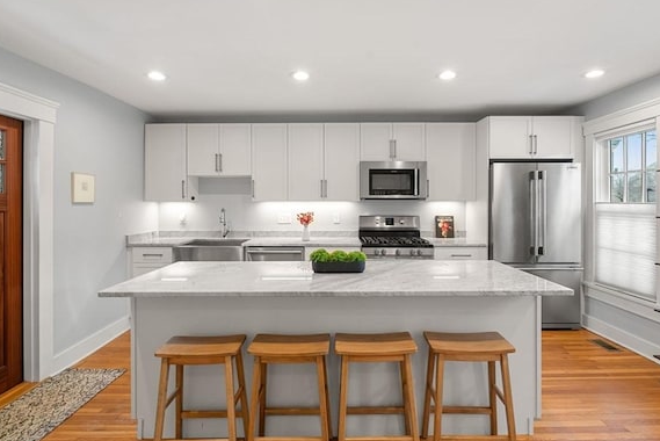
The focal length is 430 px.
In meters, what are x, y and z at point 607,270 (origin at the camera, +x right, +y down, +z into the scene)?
(2.86, 0.52, 4.41)

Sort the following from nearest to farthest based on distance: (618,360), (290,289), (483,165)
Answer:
(290,289) → (618,360) → (483,165)

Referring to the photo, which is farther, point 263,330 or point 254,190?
point 254,190

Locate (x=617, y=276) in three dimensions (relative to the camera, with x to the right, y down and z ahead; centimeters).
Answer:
(288, 56, 428)

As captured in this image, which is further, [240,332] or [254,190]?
[254,190]

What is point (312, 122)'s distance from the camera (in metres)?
5.25

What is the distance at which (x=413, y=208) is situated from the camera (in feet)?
17.8

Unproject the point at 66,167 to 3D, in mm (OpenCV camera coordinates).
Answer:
(-2222, -446, 3684)

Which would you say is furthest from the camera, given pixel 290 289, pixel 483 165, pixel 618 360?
pixel 483 165

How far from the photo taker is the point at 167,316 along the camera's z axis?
249cm

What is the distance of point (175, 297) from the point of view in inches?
95.8

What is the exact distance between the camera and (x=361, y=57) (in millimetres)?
3186

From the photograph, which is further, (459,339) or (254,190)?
(254,190)

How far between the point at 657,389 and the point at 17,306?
4800mm

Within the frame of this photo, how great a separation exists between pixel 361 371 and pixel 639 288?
10.2 ft

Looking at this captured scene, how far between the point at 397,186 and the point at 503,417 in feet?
9.84

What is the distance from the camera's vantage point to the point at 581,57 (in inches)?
125

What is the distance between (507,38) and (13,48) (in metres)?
3.38

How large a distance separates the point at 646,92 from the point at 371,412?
11.9ft

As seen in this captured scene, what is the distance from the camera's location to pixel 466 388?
2495 millimetres

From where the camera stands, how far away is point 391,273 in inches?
108

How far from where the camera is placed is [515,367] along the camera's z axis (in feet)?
8.22

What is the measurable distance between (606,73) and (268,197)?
3568 millimetres
